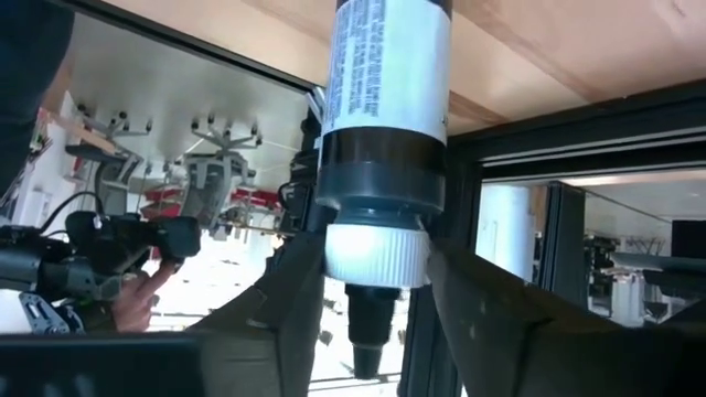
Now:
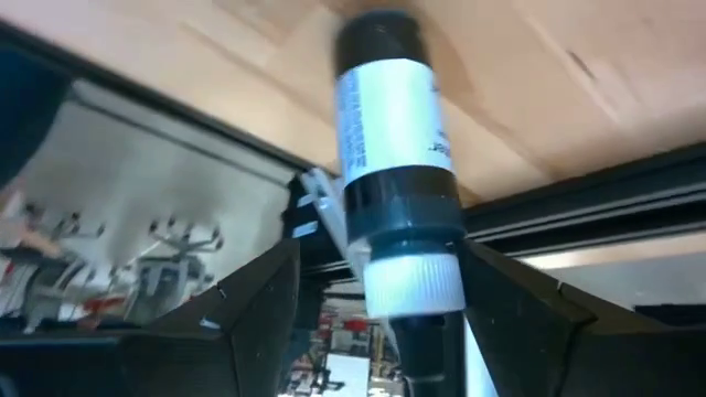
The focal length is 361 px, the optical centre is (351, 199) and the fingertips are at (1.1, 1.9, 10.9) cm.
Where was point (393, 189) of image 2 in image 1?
[366, 151]
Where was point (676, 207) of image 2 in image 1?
out of view
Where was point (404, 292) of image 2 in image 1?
[364, 266]
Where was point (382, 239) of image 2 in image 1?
[348, 202]
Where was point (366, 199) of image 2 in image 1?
[339, 155]
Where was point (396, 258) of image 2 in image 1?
[358, 227]
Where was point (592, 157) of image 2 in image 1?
[642, 76]
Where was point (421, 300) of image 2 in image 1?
[381, 275]
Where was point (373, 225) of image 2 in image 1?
[339, 188]
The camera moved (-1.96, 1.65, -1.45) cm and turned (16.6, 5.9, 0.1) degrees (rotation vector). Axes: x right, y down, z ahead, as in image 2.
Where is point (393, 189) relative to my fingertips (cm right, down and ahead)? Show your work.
In image 1: (366, 151)
Lens distortion: small
Without the rotation = (366, 151) rotated by (-16.6, -5.9, -0.1) degrees = (329, 256)
Disparity in y = 256 - 189 = 67 px
Pixels from centre = 256 - 199 = 57 px
Depth = (focal length * move down - pixels from centre * move ahead) / disparity = (361 * 1.65 - 57 * (-1.45)) / 67 = (595.65 - (-82.65)) / 67 = 678.3 / 67 = 10.1 cm
Right of the camera = (x - centre x) * depth / focal length = (393 - 351) * 10.1 / 361 = 1.2 cm
Down from the camera = (y - centre y) * depth / focal length = (189 - 199) * 10.1 / 361 = -0.3 cm
From the fingertips = (right, down, depth) - fingertips = (1.2, -0.3, 10.1) - (1.1, 1.9, 10.9) = (0.1, -2.2, -0.8) cm
Between the fingers? no
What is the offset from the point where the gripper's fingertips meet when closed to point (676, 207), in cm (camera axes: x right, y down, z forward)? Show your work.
In image 1: out of view, so can't triangulate
Estimated depth: about 19.2 cm
Right of the camera: about 17.6 cm
Down from the camera: about 0.5 cm
From the fingertips = (right, down, depth) - fingertips = (17.6, 0.5, 19.2) - (1.1, 1.9, 10.9) = (16.5, -1.4, 8.3) cm
Between the fingers? no
